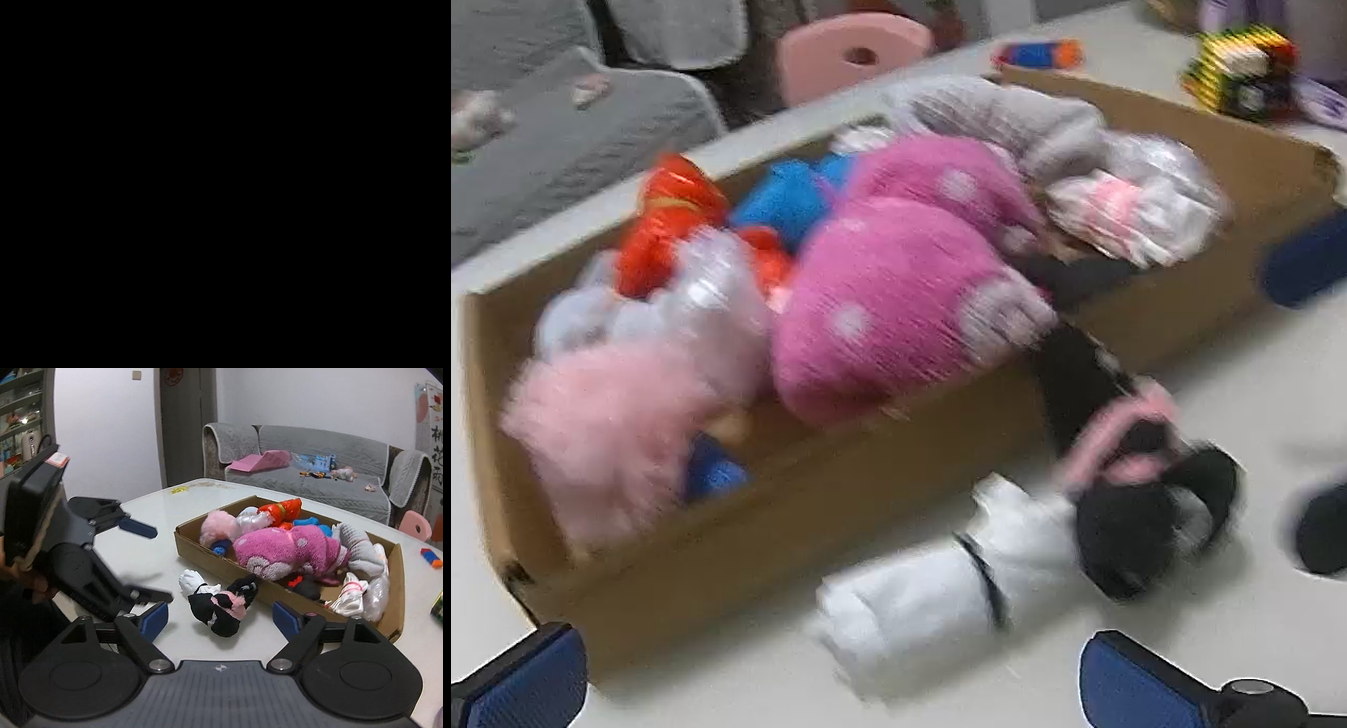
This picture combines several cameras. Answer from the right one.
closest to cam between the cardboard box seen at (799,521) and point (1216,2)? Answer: The cardboard box seen at (799,521) is closer.
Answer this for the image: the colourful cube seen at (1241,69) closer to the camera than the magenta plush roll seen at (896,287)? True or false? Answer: False
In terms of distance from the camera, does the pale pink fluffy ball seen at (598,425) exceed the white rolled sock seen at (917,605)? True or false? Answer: True
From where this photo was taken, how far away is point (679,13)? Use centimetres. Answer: It's about 114.4 cm away.
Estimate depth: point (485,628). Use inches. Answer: Its depth is about 9.1 in.
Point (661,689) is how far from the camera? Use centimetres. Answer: 20.0 cm, roughly.
